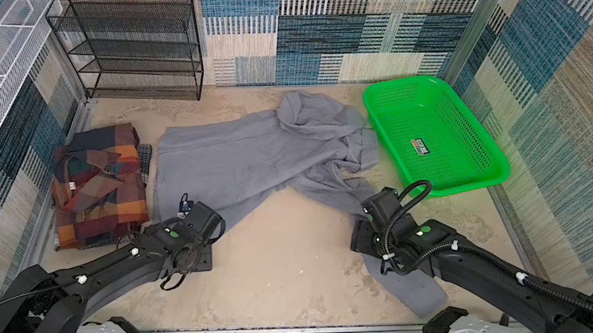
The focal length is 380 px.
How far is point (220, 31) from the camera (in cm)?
111.8
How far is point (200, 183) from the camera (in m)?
1.014
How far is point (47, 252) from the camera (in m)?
0.921
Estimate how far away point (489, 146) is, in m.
0.981
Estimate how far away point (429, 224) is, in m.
0.638
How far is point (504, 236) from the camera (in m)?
0.924
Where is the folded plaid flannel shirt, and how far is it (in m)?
(100, 174), 0.917 m
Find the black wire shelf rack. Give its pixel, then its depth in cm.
(120, 43), 113.2 cm
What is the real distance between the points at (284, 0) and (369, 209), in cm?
61.7
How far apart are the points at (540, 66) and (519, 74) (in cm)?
7.1
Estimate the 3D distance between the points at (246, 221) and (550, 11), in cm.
83.8
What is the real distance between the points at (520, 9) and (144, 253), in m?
1.013
